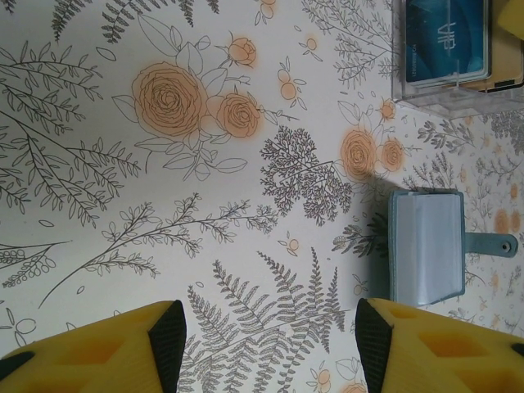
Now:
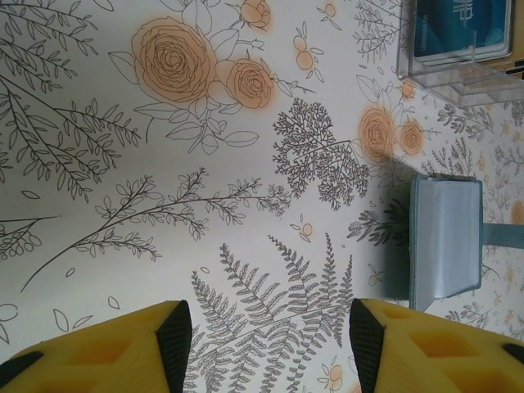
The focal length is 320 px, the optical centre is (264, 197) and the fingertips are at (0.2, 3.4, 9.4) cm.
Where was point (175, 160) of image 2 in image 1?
[171, 187]
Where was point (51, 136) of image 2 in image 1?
[63, 172]
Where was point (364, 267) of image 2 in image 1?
[349, 277]
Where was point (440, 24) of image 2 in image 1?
[427, 53]
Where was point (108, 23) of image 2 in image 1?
[111, 71]
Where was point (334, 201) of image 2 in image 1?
[319, 218]
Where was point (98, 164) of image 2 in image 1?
[104, 194]
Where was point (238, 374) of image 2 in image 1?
[232, 379]
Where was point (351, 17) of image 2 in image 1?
[331, 49]
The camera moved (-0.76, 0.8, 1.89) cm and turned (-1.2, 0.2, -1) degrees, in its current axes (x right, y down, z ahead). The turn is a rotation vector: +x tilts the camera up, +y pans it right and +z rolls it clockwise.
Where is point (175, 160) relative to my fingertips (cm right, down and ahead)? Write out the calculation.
In image 1: (171, 187)
Lens distortion: small
Without the rotation = (171, 187) rotated by (1.2, -0.2, 1) degrees = (170, 179)
Parallax in y = 179 - 160 = 19 px
Pixels from centre = 179 - 197 = -18 px
Depth = (focal length × move down - pixels from centre × move ahead) / parallax = (320 × 0.8 - (-18) × 1.89) / 19 = (256 - (-34.02)) / 19 = 290.02 / 19 = 15.3 cm
Right of the camera = (x - centre x) × depth / focal length = (175 - 264) × 15.3 / 320 = -4.3 cm
Down from the camera = (y - centre y) × depth / focal length = (160 - 197) × 15.3 / 320 = -1.8 cm
Offset = (right, down, depth) - fingertips = (-4.3, -1.8, 15.3) - (0.2, 3.4, 9.4) = (-4.5, -5.2, 5.9) cm
If I closed now, would that point be between the fingertips? no
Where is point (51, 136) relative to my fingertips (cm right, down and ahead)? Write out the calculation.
In image 1: (63, 172)
Lens distortion: small
Without the rotation = (63, 172) rotated by (1.2, -0.2, 1) degrees = (62, 162)
Parallax in y = 162 - 136 = 26 px
Pixels from centre = 162 - 197 = -35 px
Depth = (focal length × move down - pixels from centre × move ahead) / parallax = (320 × 0.8 - (-35) × 1.89) / 26 = (256 - (-66.15)) / 26 = 322.15 / 26 = 12.4 cm
Right of the camera ≈ -8.4 cm
Down from the camera ≈ -2.4 cm
Offset = (right, down, depth) - fingertips = (-8.4, -2.4, 12.4) - (0.2, 3.4, 9.4) = (-8.6, -5.8, 3.0) cm
If I closed now, would that point be between the fingertips? no
